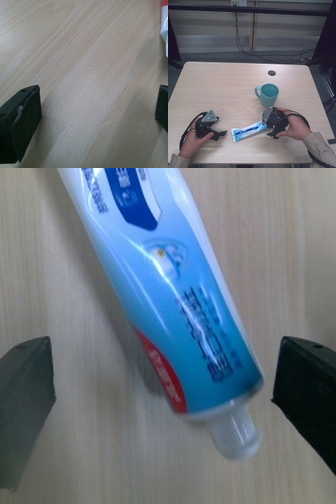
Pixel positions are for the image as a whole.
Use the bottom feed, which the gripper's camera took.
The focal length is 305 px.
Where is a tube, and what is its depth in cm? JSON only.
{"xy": [170, 300], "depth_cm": 9.9}
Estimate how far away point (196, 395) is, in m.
0.10
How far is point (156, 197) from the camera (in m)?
0.10
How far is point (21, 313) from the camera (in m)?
0.12
